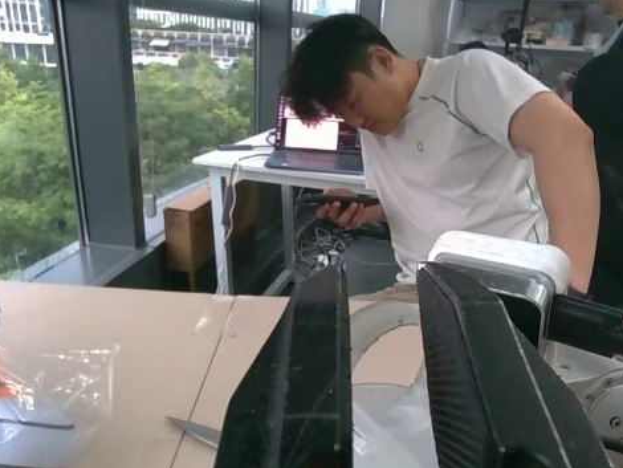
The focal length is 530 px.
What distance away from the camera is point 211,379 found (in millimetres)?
505

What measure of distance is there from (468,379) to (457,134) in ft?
3.181

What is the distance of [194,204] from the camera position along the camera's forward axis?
159.8 centimetres

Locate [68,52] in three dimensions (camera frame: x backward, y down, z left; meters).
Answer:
(-1.331, -0.447, 0.597)

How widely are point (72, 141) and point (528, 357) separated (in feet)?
4.949

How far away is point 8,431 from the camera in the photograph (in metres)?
0.334

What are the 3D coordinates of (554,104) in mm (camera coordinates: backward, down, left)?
(-842, -210, -393)

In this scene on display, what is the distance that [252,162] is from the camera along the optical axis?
1493mm

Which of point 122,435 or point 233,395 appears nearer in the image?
point 233,395

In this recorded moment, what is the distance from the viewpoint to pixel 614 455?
0.772 feet

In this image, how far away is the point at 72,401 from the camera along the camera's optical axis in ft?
1.236

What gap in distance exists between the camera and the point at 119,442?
419 millimetres

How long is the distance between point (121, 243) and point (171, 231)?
0.148m

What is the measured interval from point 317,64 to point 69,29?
2.313 ft

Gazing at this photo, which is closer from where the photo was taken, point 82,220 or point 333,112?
point 333,112

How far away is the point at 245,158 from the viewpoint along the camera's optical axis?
5.029ft

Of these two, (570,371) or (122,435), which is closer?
(570,371)

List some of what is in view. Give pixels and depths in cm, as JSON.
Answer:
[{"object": "seated person", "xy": [452, 158], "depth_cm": 99.4}]
